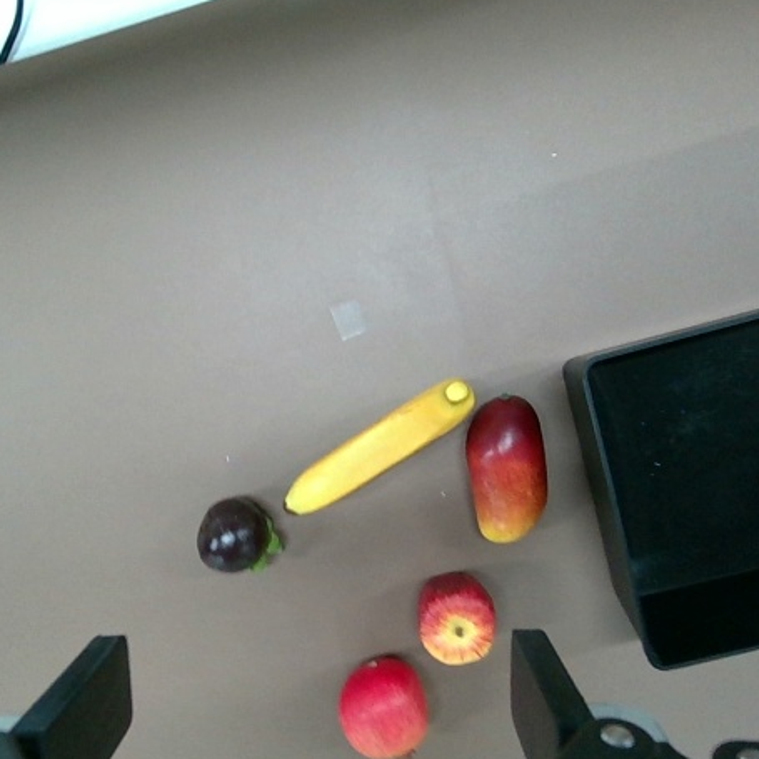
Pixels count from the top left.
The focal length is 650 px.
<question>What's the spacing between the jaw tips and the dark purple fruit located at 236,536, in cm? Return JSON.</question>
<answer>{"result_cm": 37.8}</answer>
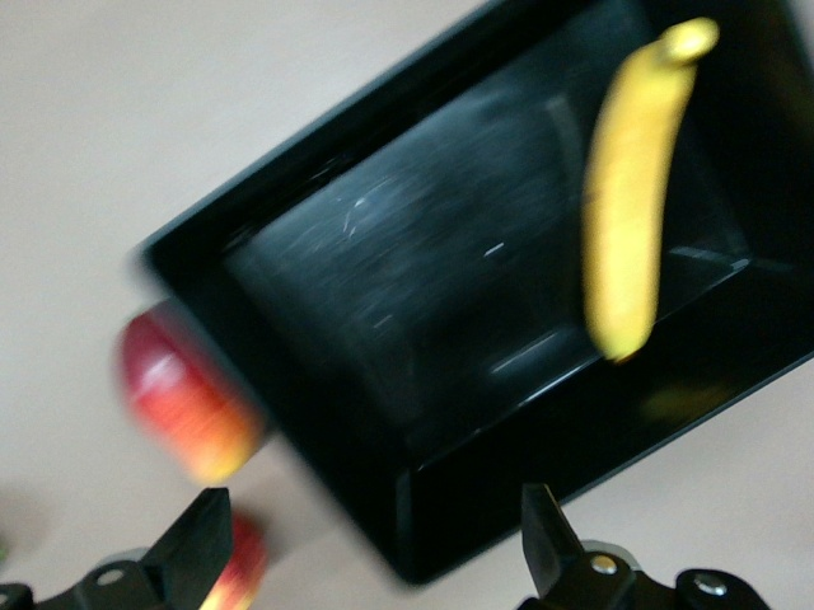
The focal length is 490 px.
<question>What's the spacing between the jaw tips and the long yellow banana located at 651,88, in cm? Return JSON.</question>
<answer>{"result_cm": 25.4}</answer>
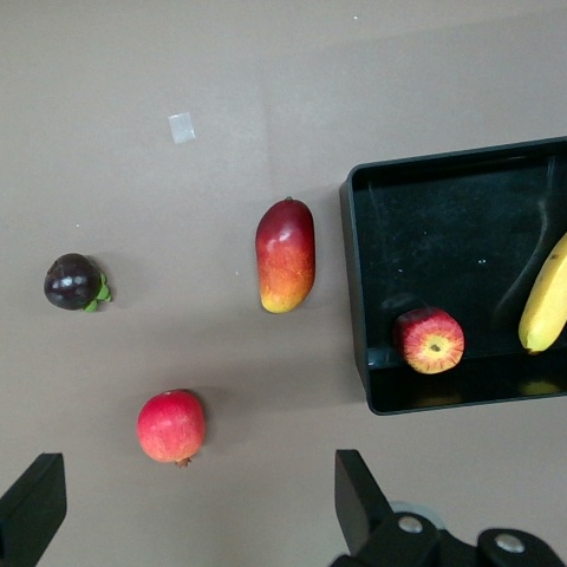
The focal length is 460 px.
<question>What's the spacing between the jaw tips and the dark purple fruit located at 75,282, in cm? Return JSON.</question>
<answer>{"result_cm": 36.4}</answer>
